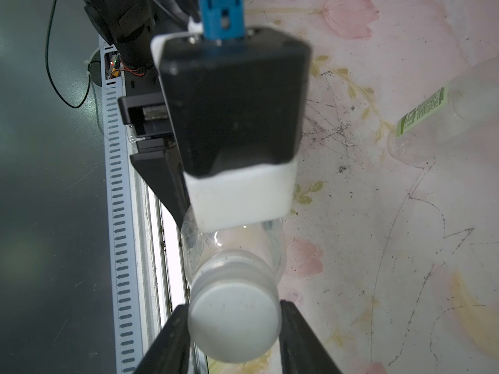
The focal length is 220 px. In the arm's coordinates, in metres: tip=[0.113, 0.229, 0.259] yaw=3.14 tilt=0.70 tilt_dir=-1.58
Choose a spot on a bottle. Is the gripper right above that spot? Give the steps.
Bottle: pixel (487, 95)
Spot straight below the gripper: (233, 314)
Error right in the picture ≈ 0.264 m
Error up in the picture ≈ 0.172 m
Picture right, in the arm's axes = (cos(yaw), sin(yaw)) = (cos(3.14), sin(3.14)) = (-1.000, 0.002)
Picture up, in the arm's axes = (-sin(yaw), cos(yaw)) = (-0.002, -1.000)
Move = error right × picture right + error up × picture up = 0.264 × (-1.000, 0.002) + 0.172 × (-0.002, -1.000) = (-0.264, -0.171) m
Goal = tip + move = (0.113, 0.229) + (-0.264, -0.171) = (-0.151, 0.058) m
Distance to move = √((-0.264)² + (-0.171)²) = 0.315 m
Lined up (within 0.02 m)? 0.315 ≥ 0.02, so no
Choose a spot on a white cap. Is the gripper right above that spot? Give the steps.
White cap: pixel (234, 312)
Spot straight below the gripper: (233, 314)
Error right in the picture ≈ 0.000 m
Error up in the picture ≈ 0.003 m
Picture right, in the arm's axes = (cos(yaw), sin(yaw)) = (cos(3.14), sin(3.14)) = (-1.000, 0.002)
Picture up, in the arm's axes = (-sin(yaw), cos(yaw)) = (-0.002, -1.000)
Move = error right × picture right + error up × picture up = 0.000 × (-1.000, 0.002) + 0.003 × (-0.002, -1.000) = (0.000, -0.003) m
Goal = tip + move = (0.113, 0.229) + (0.000, -0.003) = (0.113, 0.226) m
Distance to move = √(0.000² + (-0.003)²) = 0.003 m
Lined up (within 0.02 m)? 0.003 < 0.02, so yes
